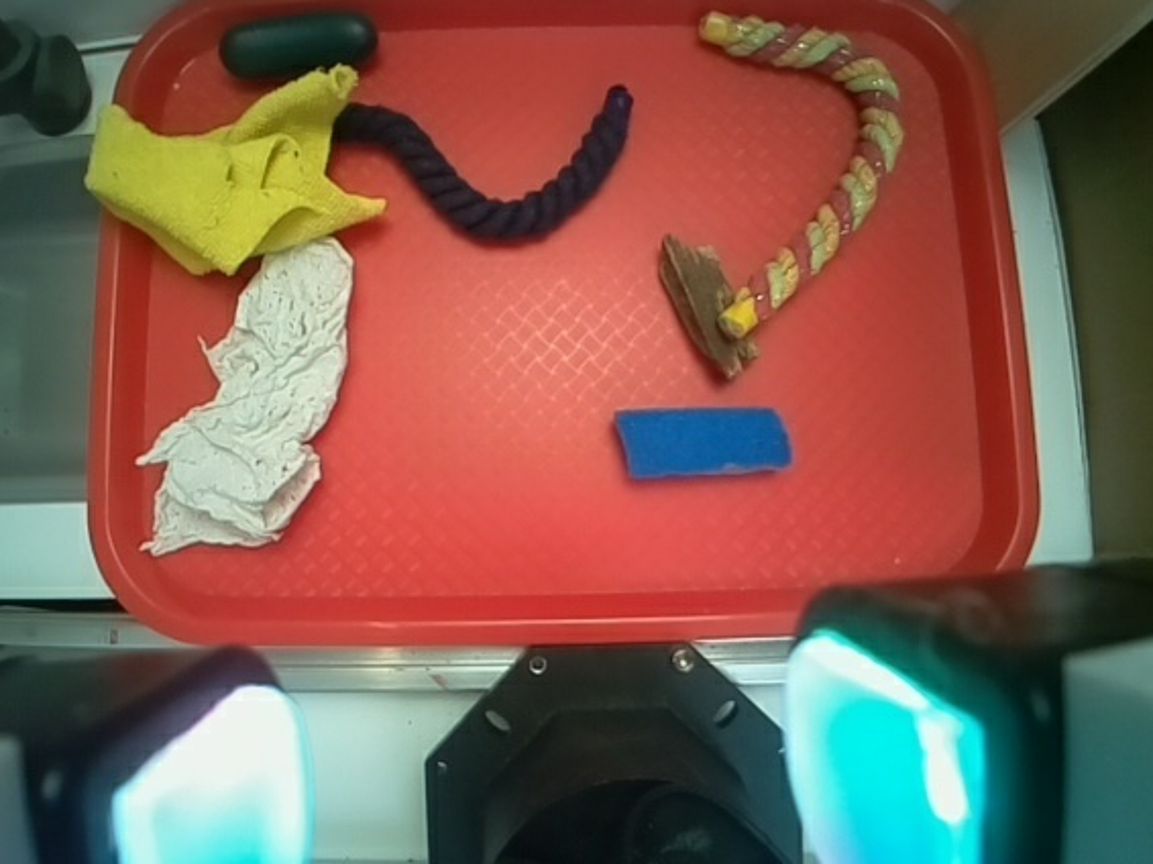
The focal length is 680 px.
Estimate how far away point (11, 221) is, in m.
0.31
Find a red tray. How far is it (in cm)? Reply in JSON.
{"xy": [542, 561], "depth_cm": 29.4}
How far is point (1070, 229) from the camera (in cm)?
31.4
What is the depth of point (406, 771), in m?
0.29
